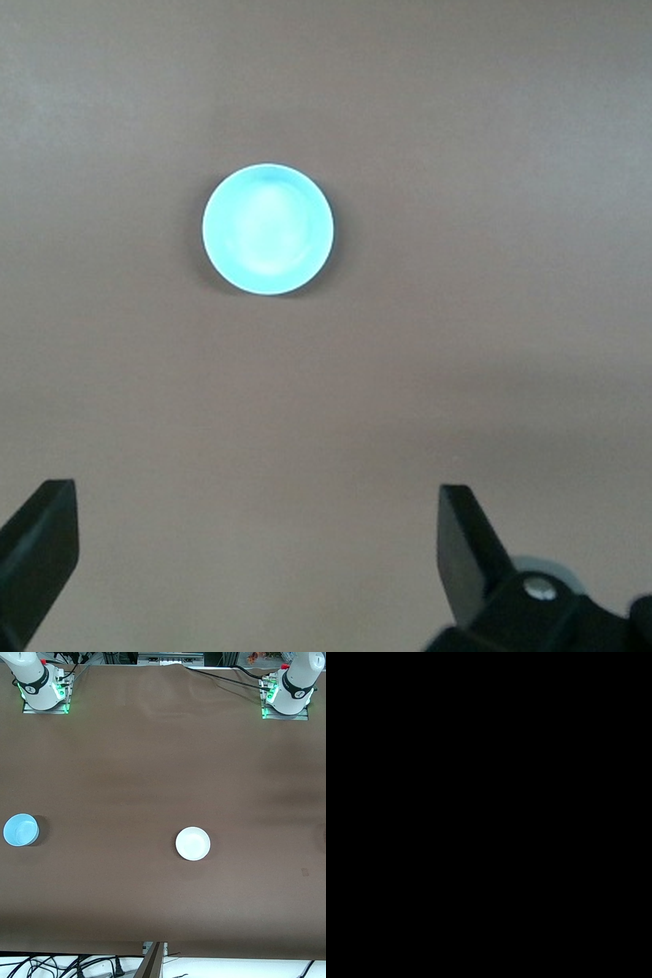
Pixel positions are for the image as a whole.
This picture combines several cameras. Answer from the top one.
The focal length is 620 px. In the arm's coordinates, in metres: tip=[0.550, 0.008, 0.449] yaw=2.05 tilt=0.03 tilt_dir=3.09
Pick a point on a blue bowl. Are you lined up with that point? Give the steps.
Blue bowl: at (268, 232)
Where the gripper would land: (280, 295)
Offset right in the image ≈ -0.010 m
Offset up in the image ≈ 0.063 m
Image right, in the arm's axes = (cos(yaw), sin(yaw)) = (cos(2.05), sin(2.05)) = (-0.461, 0.887)
Image up, in the arm's axes = (-sin(yaw), cos(yaw)) = (-0.887, -0.461)
Move = offset right × image right + offset up × image up = -0.010 × (-0.461, 0.887) + 0.063 × (-0.887, -0.461) = (-0.051, -0.038) m
Target = tip + move = (0.550, 0.008) + (-0.051, -0.038) = (0.499, -0.030) m
Length of the move = √((-0.051)² + (-0.038)²) = 0.064 m
Lined up (within 0.02 m)? 0.064 ≥ 0.02, so no
